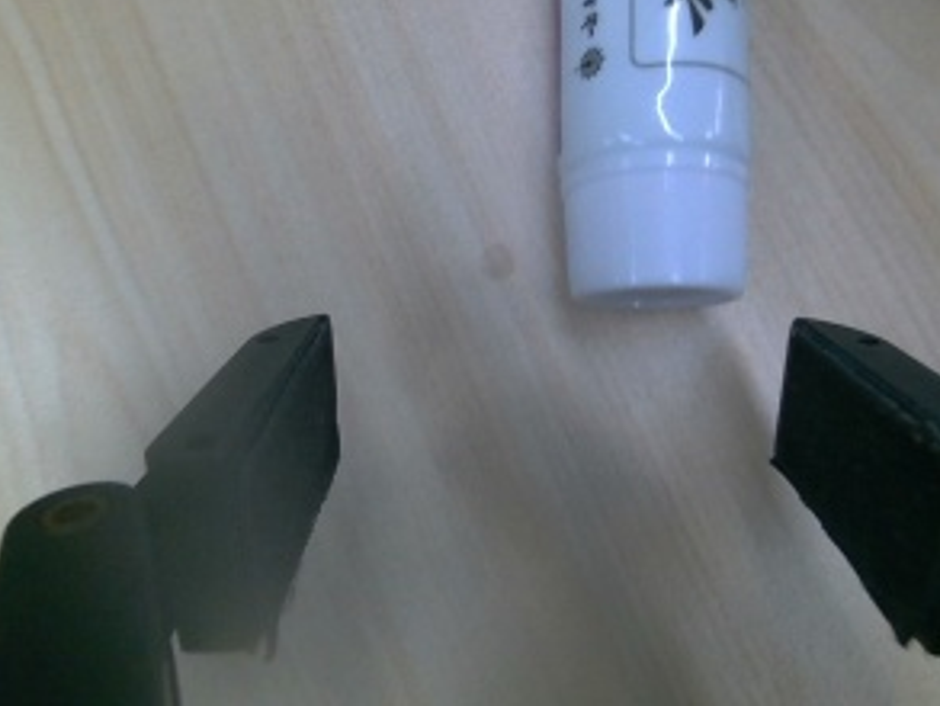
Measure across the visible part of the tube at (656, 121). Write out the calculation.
True span ≈ 3.1 cm
Endpoints: (559, 121), (749, 121)
Span in the image = 749 - 559 = 190 px
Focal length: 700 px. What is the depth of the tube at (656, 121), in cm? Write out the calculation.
Distance = focal length × true span / span in the image = 700 × 3.1 / 190 = 11.4 cm
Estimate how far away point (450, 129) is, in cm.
13.1
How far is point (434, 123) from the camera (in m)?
0.131
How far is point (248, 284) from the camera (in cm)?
13.1
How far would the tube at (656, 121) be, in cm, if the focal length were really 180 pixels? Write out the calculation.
Distance = focal length × true span / span in the image = 180 × 3.1 / 190 = 2.9 cm
